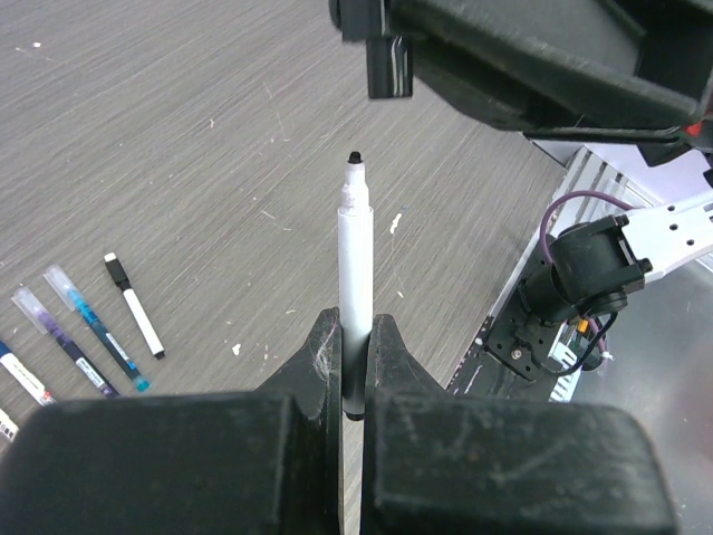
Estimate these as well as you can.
The distance from the camera to the point at (446, 34) comes out to 79 mm.
The camera depth at the point at (248, 115) is 533 mm.
Between the point at (536, 189) and the point at (568, 134), the one lying at greater depth is the point at (536, 189).
Of the point at (102, 431) and the point at (70, 175), the more distant from the viewpoint is the point at (70, 175).
The vector from the point at (536, 189) to the point at (70, 175) has a length of 576 mm.
